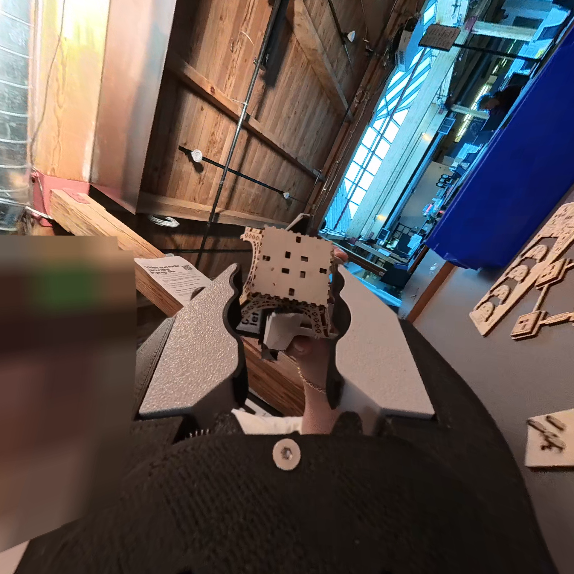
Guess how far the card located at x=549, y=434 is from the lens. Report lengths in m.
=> Approximately 0.137 meters.
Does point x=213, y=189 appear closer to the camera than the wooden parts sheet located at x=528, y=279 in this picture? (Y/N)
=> N.
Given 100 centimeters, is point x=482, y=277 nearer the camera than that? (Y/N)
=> Y.
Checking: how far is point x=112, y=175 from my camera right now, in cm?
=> Approximately 158.2 centimeters.
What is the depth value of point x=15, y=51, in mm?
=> Approximately 1043 millimeters.
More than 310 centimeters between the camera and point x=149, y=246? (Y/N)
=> N.
